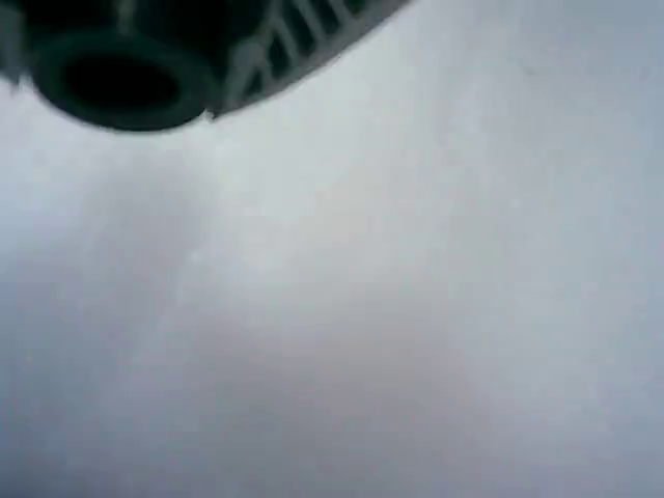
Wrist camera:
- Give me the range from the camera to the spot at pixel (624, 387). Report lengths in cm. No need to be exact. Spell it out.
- nineteen centimetres
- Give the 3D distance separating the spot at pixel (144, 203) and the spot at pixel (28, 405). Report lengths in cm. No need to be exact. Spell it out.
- eleven centimetres
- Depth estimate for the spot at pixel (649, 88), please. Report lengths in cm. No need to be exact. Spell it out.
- fifteen centimetres
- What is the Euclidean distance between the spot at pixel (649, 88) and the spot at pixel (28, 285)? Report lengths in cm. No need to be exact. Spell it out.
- twenty-three centimetres
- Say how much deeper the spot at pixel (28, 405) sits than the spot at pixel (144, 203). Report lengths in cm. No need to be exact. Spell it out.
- four centimetres
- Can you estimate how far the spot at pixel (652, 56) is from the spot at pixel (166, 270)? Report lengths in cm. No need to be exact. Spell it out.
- eighteen centimetres
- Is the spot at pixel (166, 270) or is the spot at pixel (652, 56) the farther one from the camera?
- the spot at pixel (166, 270)
